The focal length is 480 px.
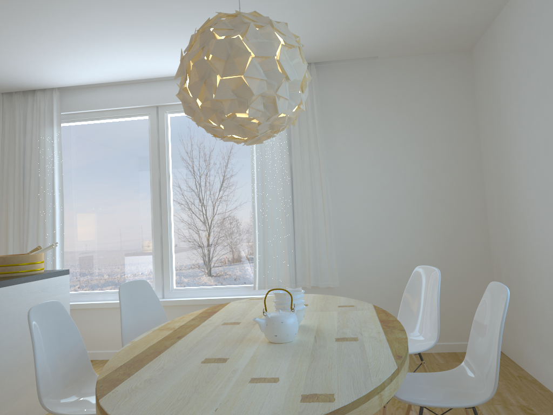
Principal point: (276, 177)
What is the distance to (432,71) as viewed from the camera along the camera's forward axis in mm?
4460

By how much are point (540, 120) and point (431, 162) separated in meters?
1.38

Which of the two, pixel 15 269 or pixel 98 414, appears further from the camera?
pixel 15 269

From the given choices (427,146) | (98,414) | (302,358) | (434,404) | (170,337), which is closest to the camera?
(98,414)

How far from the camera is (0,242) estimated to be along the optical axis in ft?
15.7

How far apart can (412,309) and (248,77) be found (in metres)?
1.83

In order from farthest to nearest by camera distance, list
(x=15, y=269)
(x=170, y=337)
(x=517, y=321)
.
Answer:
(x=517, y=321) → (x=15, y=269) → (x=170, y=337)

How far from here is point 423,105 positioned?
4441 mm

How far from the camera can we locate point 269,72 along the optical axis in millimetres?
2034

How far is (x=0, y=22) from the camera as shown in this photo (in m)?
3.32

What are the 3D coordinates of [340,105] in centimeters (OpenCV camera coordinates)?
(61, -68, 454)

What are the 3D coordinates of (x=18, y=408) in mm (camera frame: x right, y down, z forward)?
(-1619, 1450, 2995)

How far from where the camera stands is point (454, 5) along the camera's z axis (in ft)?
11.4

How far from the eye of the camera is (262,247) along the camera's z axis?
14.6ft

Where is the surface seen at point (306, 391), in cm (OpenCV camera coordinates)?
(8, 60, 135)

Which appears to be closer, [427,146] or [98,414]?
[98,414]

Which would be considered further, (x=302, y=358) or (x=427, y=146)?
(x=427, y=146)

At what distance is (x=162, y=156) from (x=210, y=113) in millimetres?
2817

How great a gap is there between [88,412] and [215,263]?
2654 millimetres

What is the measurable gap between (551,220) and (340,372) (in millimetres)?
2164

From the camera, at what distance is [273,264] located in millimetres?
4381

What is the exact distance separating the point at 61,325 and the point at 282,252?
2341mm

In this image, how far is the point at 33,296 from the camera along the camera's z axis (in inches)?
127
